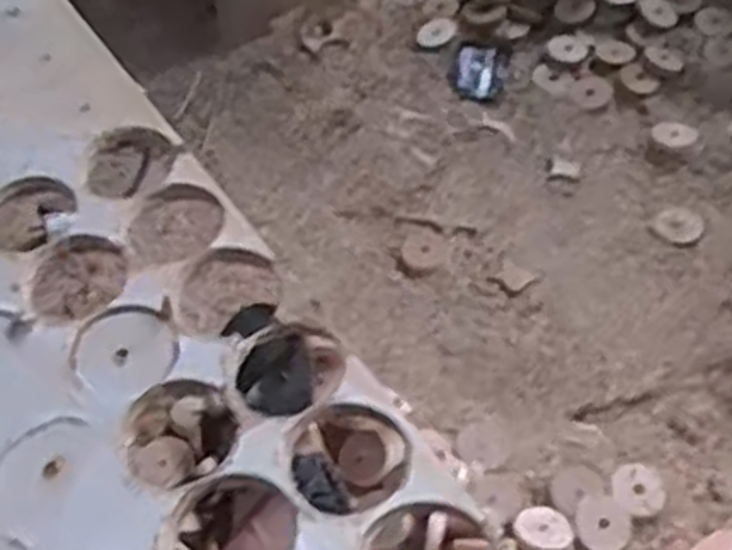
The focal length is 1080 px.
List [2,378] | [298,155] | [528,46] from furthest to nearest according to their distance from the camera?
[528,46] → [298,155] → [2,378]

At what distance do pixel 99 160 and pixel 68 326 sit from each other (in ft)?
0.393

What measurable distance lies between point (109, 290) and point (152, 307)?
0.031 meters

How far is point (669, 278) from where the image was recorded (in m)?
1.240

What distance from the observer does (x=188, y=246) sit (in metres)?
0.570

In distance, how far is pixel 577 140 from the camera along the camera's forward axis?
1400 mm

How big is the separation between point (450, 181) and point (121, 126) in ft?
2.508

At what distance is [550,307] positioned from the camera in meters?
1.201

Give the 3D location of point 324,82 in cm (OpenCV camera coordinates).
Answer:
(-5.7, -26.4, 147.6)

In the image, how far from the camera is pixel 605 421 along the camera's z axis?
3.646ft

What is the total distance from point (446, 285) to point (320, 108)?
362 mm

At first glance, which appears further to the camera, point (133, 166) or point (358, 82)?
point (358, 82)

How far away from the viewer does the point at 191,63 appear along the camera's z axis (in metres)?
1.513

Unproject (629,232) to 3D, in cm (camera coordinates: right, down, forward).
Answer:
(30.7, -5.0, 128.7)

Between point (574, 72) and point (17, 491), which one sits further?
point (574, 72)

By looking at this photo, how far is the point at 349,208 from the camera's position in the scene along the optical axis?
1327mm

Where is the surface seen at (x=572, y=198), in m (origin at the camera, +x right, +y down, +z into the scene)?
(0.250, -0.093, 1.327)

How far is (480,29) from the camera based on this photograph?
5.094 feet

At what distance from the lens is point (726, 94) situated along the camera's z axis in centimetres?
146.7

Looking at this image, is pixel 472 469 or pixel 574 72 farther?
pixel 574 72

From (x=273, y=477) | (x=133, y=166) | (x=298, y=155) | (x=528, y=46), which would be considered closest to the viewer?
(x=273, y=477)

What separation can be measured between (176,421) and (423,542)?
0.506 meters

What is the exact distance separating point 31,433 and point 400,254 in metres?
0.781
